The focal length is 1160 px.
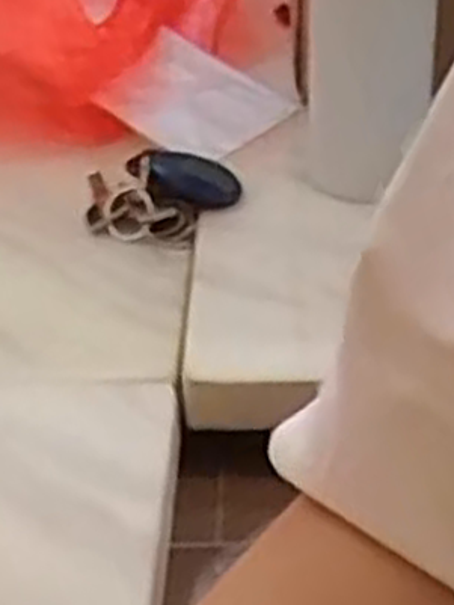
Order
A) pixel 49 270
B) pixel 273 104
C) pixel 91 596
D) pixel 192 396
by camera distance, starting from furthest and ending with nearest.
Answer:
pixel 273 104 → pixel 49 270 → pixel 192 396 → pixel 91 596

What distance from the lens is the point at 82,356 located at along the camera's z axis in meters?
0.56

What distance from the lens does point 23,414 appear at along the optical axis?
0.54 meters

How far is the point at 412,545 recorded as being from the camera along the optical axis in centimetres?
32.1

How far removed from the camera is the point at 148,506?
48.3 cm

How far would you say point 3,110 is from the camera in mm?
727

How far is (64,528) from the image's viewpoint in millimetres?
475

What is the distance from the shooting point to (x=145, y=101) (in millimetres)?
743

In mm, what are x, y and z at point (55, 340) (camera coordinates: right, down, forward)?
(-83, 19, 574)

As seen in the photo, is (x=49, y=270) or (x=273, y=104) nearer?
(x=49, y=270)

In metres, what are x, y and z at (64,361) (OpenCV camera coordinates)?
(-0.077, 0.028, 0.560)

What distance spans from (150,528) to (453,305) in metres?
0.23

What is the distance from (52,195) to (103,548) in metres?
0.28

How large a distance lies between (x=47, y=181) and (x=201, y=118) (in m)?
0.11

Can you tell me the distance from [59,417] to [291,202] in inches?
7.87

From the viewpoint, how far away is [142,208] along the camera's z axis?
0.64 m

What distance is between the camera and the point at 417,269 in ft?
0.94

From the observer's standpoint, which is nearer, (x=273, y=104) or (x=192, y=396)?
(x=192, y=396)

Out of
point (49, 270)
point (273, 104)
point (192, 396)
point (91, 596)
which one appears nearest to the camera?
point (91, 596)

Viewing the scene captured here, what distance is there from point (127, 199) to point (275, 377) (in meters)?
0.16

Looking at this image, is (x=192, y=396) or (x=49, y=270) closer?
(x=192, y=396)

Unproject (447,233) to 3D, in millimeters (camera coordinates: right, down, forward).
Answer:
(54, -17, 280)
